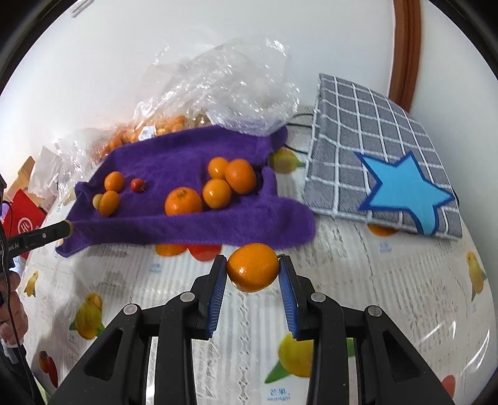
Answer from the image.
- Which direction, left or right, is a sideways-moving arm going if it passes over the small red fruit at column 137, row 184 before the small orange at column 239, row 173?
- right
- Answer true or false: the blue star at column 401, row 187 is to the left of the small red fruit at column 137, row 184.
- false
- Cutting a strip off one side of this photo to lose the blue star at column 401, row 187 but keep the small orange at column 239, row 173, which side should I cut, right or left?
- right
